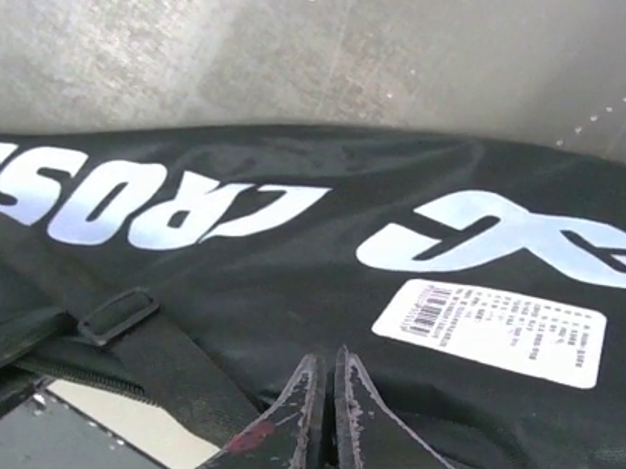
What's the distance from my viewpoint to the surface at [66, 388], in cm? Roughly is fine. Answer in JSON.
Answer: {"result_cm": 43}
Could you tell me how far apart the surface at [189, 29] and the surface at [249, 111] really are, in cm? Roughly is fine. Answer in JSON.
Answer: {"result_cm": 5}
What's the z-distance of the surface at [189, 29] from the camera, in cm? Roughly is fine. Answer in JSON.
Answer: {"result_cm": 34}
What's the range from the camera to the surface at [345, 360], in cm? Roughly is fine. Answer in JSON.
Answer: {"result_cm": 13}
How far would I have to move to get from the surface at [26, 408] to the surface at [207, 104] in a straight line, in cm? Roughly is fine. Answer in JSON.
Answer: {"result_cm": 26}
Is the surface at [286, 20] further back in the scene than the surface at [26, 408]? Answer in JSON.
Answer: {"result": false}
